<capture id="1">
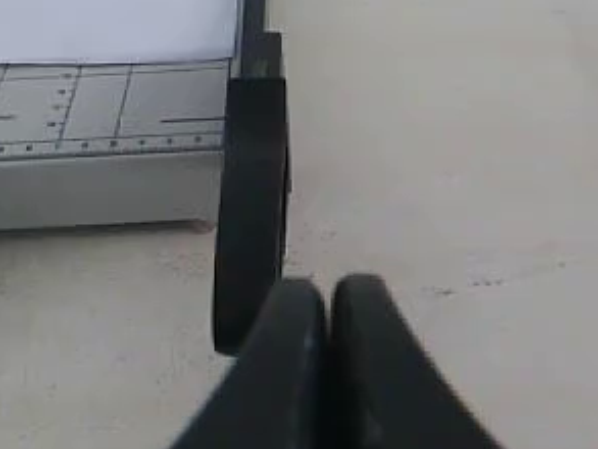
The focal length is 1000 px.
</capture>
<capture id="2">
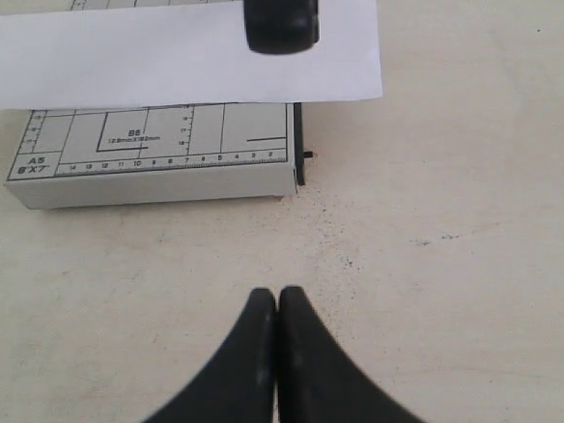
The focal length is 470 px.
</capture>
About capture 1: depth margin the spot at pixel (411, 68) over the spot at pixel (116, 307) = 9 cm
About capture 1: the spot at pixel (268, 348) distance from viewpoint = 10 cm
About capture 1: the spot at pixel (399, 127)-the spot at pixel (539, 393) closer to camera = The spot at pixel (539, 393)
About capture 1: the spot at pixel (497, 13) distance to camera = 48 cm
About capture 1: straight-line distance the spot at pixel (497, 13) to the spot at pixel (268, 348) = 41 cm
